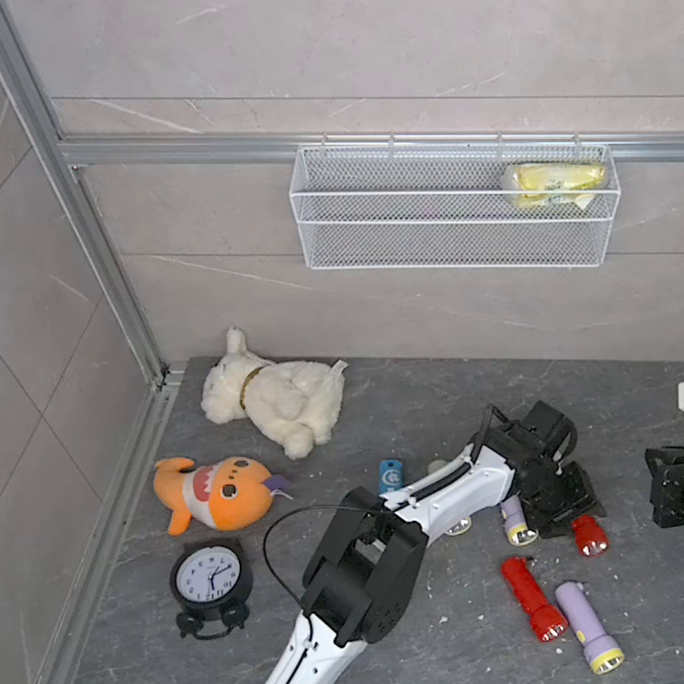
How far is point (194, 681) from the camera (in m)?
0.87
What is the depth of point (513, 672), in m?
0.88
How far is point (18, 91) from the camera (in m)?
0.86
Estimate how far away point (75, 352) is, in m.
1.02
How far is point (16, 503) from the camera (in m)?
0.87
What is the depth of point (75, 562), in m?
1.04
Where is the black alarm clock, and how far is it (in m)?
(211, 578), 0.936 m
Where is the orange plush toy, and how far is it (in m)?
(224, 493), 0.953 m
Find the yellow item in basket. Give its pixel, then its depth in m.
(547, 182), 0.862 m
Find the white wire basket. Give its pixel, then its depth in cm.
(505, 206), 91.0 cm
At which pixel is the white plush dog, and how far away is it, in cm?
(298, 404), 104.1 cm
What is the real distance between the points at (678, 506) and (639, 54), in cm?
59.0
